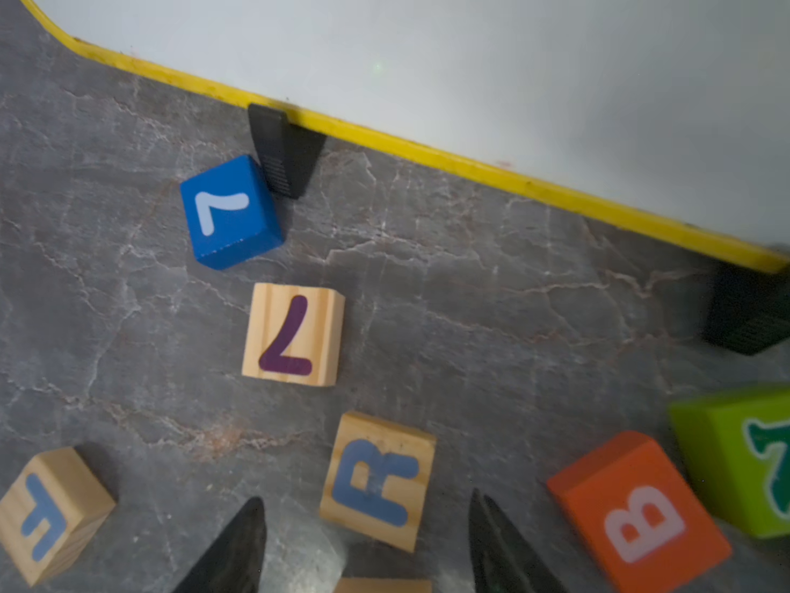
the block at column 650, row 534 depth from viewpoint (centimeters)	9
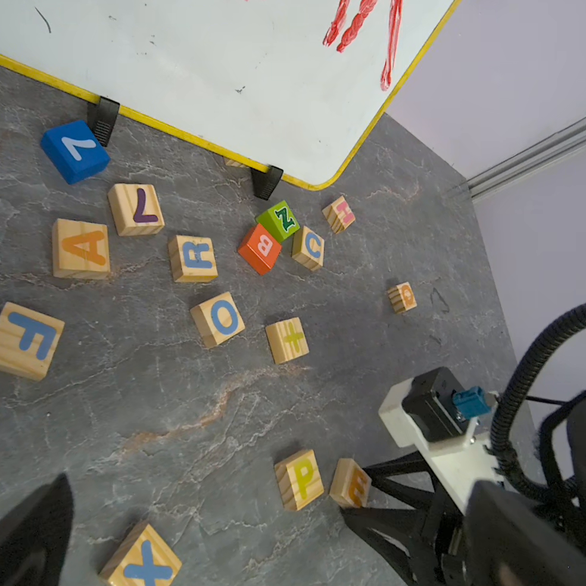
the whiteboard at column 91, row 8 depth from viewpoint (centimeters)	24
